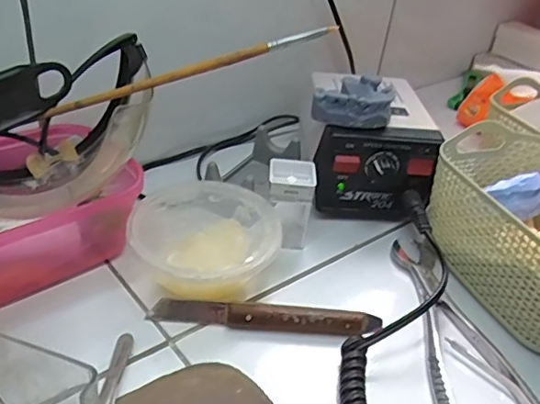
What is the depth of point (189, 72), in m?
0.35
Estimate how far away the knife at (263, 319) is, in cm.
36.1
